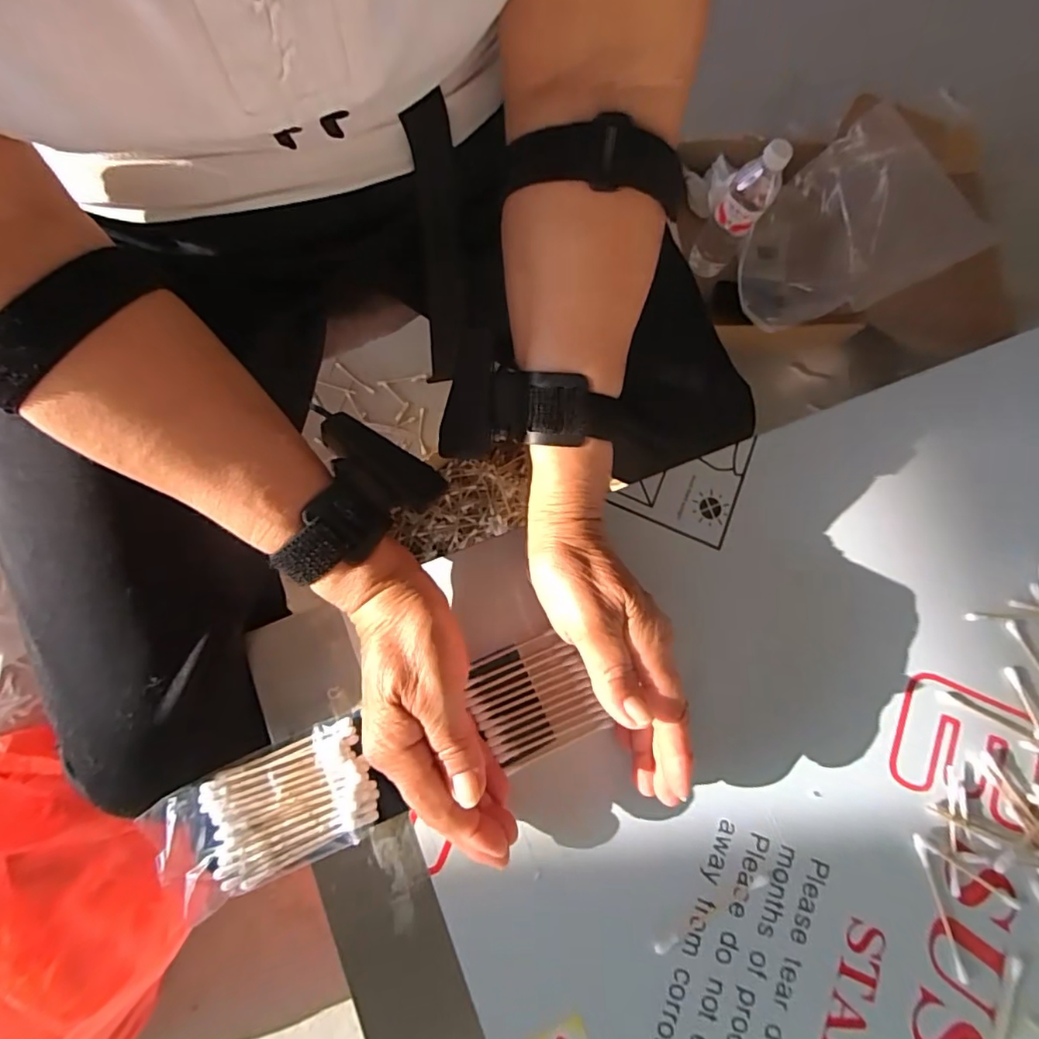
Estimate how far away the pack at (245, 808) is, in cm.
29.6
